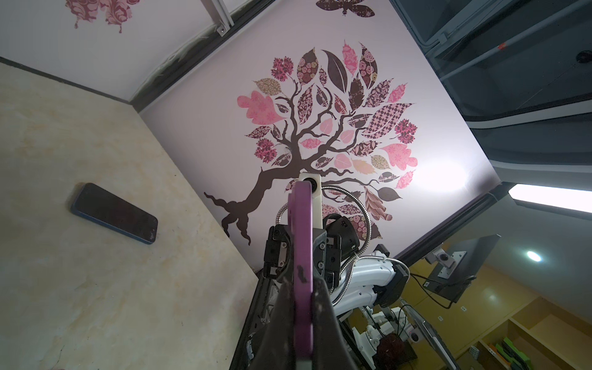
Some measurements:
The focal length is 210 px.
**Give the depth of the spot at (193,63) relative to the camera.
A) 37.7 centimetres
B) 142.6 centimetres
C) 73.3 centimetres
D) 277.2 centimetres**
C) 73.3 centimetres

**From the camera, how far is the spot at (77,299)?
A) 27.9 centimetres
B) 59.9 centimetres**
A) 27.9 centimetres

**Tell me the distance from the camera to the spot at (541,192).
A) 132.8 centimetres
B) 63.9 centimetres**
B) 63.9 centimetres

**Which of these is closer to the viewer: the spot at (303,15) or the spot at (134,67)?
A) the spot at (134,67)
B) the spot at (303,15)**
A) the spot at (134,67)

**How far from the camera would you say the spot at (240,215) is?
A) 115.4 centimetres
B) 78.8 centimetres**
B) 78.8 centimetres

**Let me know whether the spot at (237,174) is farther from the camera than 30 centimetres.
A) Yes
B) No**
A) Yes

